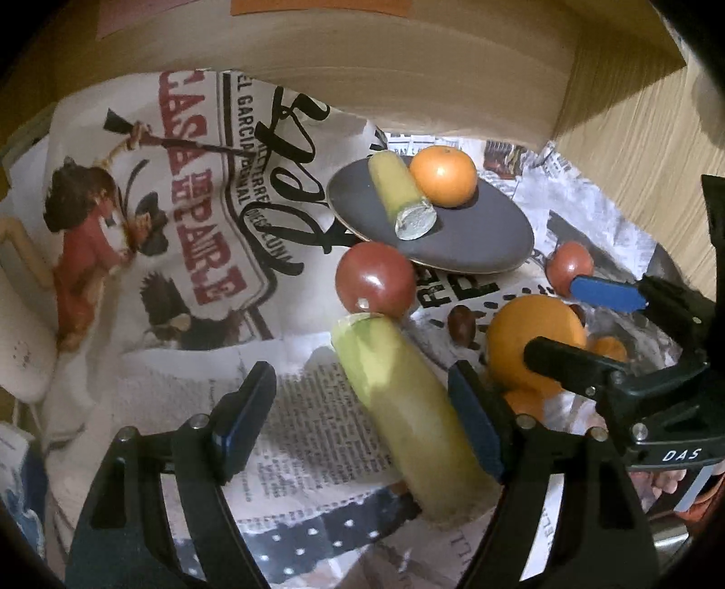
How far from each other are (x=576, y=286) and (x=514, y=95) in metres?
0.350

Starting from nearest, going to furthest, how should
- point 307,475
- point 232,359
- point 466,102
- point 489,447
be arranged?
point 489,447, point 307,475, point 232,359, point 466,102

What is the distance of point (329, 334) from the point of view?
16.3 cm

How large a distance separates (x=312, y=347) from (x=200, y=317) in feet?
0.252

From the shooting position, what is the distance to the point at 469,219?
249 millimetres

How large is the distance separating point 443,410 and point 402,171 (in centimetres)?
19.5

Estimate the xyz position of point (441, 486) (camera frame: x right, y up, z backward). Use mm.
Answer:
(30, -73, -83)

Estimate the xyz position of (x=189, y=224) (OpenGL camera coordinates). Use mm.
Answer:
(-153, 60, -207)

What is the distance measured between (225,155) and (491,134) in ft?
1.271

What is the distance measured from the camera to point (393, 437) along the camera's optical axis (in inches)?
3.99

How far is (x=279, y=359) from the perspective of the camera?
14.8 centimetres

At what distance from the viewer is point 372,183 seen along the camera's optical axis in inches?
10.21

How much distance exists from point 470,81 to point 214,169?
0.348 m

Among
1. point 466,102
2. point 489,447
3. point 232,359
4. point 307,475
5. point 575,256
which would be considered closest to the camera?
point 489,447

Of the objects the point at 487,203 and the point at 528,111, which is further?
the point at 528,111

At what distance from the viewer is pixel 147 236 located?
7.16 inches

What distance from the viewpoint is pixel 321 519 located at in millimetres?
88

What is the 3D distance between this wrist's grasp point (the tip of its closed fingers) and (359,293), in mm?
39

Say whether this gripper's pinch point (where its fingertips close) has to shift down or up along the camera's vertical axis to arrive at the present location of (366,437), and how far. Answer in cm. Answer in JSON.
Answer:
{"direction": "down", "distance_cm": 3.5}

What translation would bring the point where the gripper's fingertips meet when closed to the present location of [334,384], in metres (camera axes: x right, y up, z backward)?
(-0.015, -0.014, -0.011)

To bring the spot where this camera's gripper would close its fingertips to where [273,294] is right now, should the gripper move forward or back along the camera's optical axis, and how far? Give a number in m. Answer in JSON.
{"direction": "forward", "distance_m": 0.046}

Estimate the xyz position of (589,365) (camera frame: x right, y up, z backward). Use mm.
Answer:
(92, -29, -81)

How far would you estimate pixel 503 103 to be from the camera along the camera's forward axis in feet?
1.039

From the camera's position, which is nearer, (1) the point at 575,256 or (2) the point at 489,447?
(2) the point at 489,447

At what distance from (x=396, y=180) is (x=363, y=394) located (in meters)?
0.171

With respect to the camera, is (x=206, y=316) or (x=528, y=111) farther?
(x=528, y=111)

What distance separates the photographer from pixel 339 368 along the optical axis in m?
0.149
